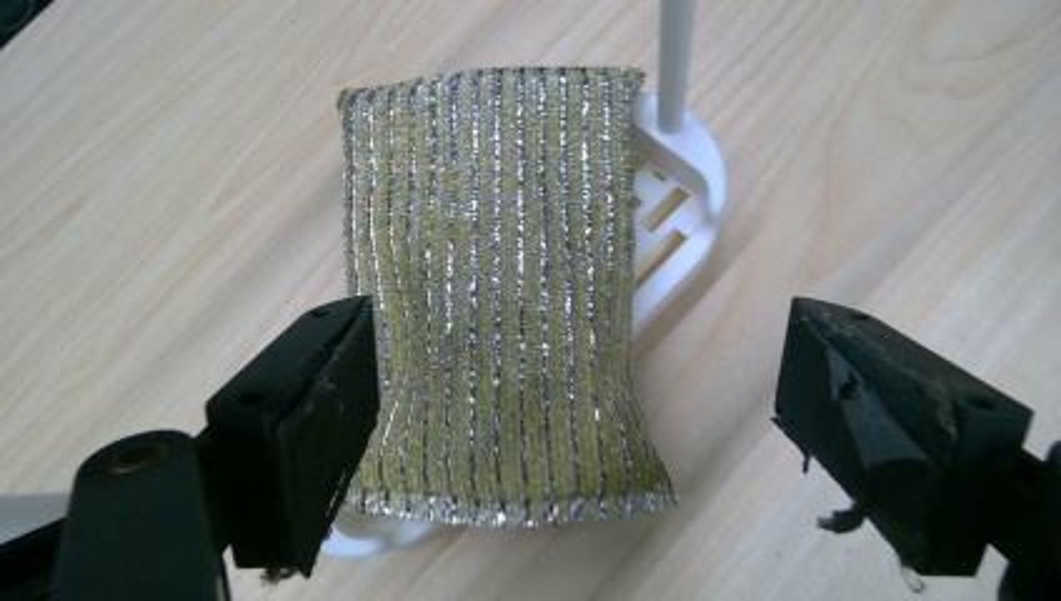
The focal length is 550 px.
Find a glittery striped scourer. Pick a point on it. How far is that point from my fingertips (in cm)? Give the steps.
Where the fingertips would meet: pixel (577, 336), depth ≈ 11.4 cm
Glittery striped scourer: pixel (491, 194), depth ≈ 14.6 cm
Forward = object depth - fingertip depth = 14.6 - 11.4 = 3.2 cm
Right of the fingertips ≈ -2.0 cm
Down from the fingertips ≈ -3.6 cm
Distance = sqrt(forward^2 + right^2 + down^2) = sqrt(3.2^2 + (-2.0)^2 + (-3.6)^2) = 5.2 cm
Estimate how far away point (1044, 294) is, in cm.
15.5
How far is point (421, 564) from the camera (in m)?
0.167
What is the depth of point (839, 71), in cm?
18.5
